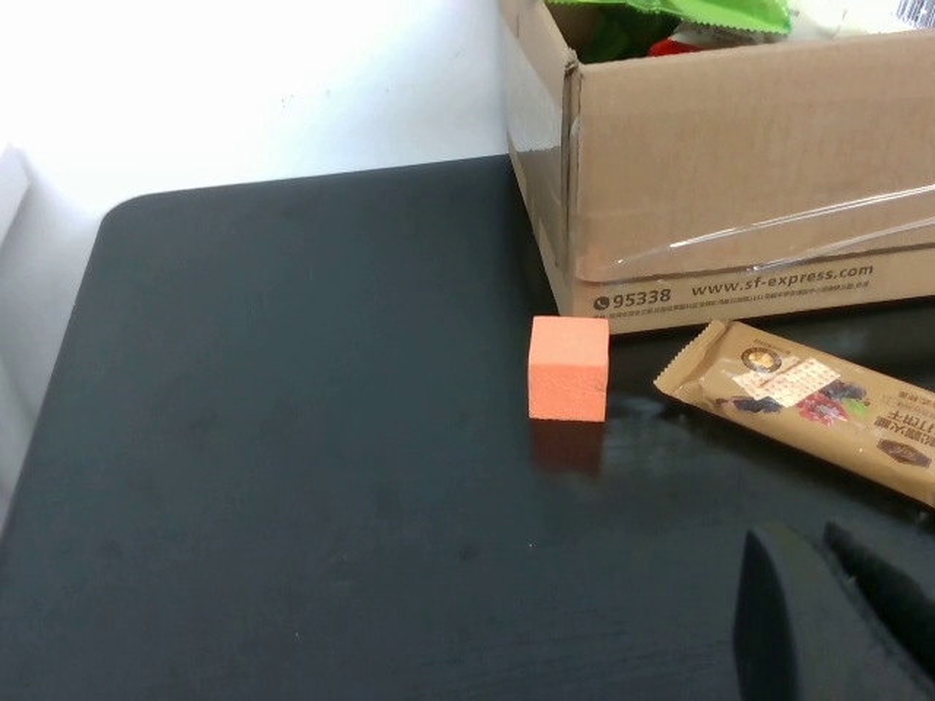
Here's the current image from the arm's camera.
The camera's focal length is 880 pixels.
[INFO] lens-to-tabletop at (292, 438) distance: 0.41 meters
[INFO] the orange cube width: 0.04 meters
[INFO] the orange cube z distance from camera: 0.39 meters
